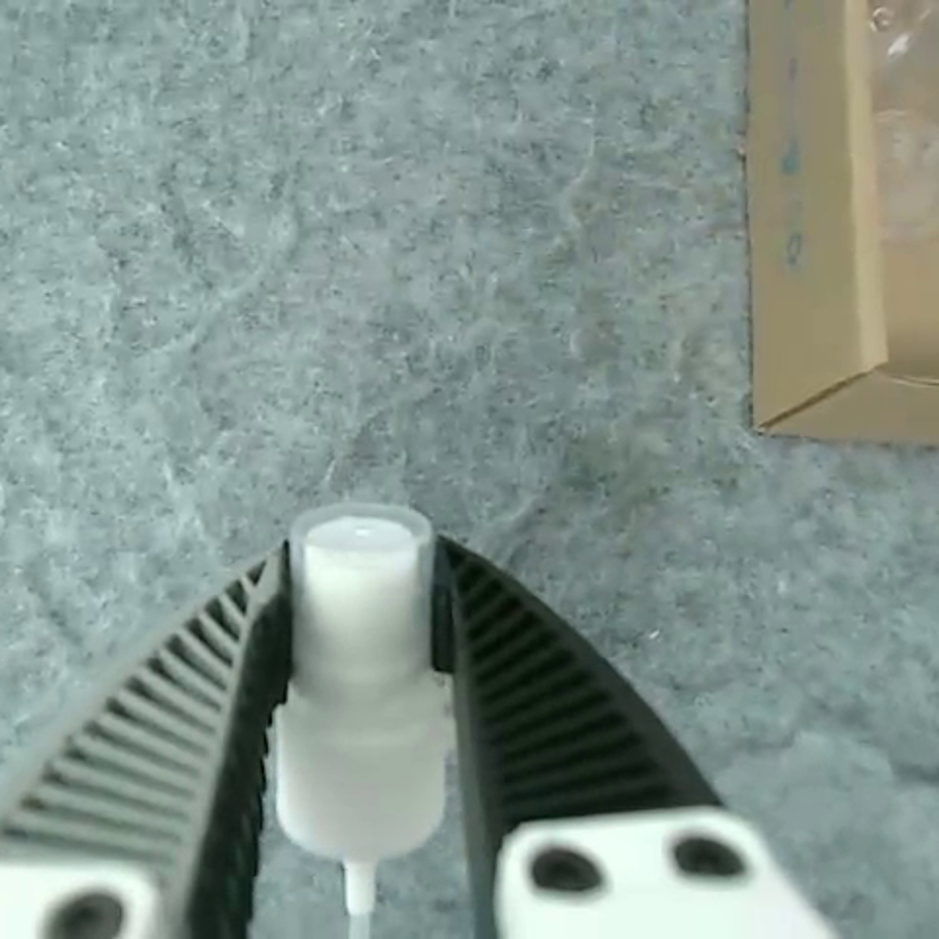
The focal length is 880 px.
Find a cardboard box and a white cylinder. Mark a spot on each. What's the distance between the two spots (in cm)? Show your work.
Cardboard box: pixel (900, 341), depth ≈ 21.8 cm
White cylinder: pixel (360, 722), depth ≈ 12.5 cm
Offset in the image plane ≈ 14.5 cm
Depth offset = 21.8 - 12.5 = 9.3 cm
Straight-line distance = √(offset in the image plane² + depth offset²) = √(14.5² + 9.3²) = 17.2 cm
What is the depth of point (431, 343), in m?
0.215
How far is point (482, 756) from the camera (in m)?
0.093
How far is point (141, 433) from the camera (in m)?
0.209
